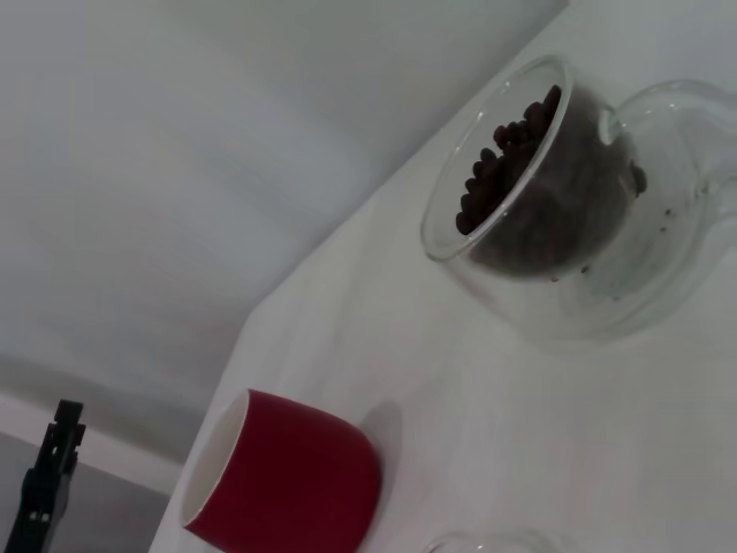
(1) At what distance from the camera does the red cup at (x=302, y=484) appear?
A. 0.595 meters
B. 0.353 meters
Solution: B
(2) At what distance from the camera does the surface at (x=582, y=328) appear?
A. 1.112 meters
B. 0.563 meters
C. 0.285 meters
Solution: C
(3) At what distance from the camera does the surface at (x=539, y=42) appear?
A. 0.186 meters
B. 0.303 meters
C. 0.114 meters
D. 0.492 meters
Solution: D
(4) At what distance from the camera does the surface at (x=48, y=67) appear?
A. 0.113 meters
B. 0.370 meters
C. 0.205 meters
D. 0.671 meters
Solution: D
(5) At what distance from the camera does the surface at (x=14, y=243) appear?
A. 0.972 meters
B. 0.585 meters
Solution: A
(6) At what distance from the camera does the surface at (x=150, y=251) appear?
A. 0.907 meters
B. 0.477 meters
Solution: A
